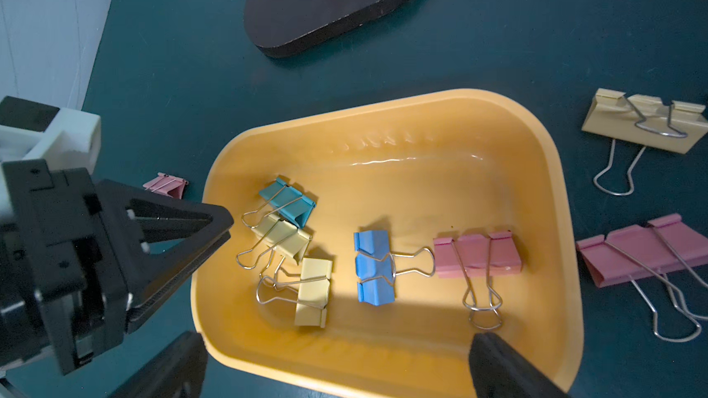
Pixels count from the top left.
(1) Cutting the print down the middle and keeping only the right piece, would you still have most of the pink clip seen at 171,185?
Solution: No
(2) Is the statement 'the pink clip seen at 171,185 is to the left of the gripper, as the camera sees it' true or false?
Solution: True
